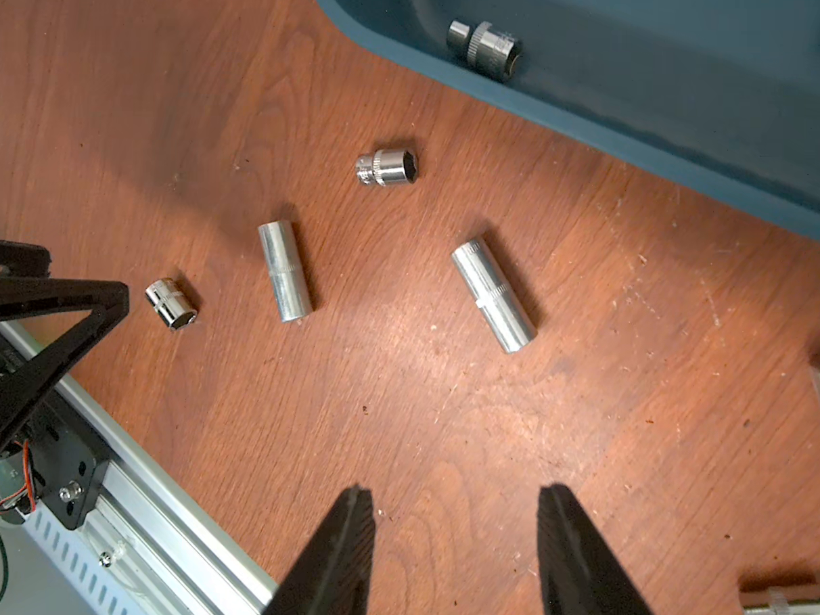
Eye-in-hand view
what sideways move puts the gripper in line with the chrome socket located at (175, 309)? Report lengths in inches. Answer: Left 6.7 in
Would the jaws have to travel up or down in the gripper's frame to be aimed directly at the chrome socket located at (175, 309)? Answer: Down
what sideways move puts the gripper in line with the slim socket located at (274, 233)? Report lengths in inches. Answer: Left 3.8 in
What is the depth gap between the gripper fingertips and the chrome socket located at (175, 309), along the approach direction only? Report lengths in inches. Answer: 6.3 in
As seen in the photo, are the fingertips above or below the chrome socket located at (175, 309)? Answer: Below
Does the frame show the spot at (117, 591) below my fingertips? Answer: Yes
